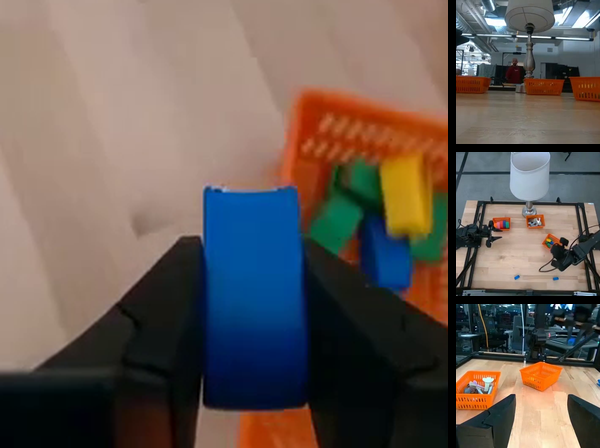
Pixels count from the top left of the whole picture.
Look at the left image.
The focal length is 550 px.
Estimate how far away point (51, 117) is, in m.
0.275
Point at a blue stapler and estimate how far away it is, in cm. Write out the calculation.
Location: (252, 291)
Edges: (254, 189), (257, 409)
Size in pixels = √((257 − 254)² + (409 − 189)²) = 220 px
Actual size ≈ 3.7 cm
Depth = focal length × actual size / size in pixels = 550 × 3.7 / 220 = 9.2 cm
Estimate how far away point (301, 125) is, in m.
0.252
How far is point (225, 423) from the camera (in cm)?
25.4
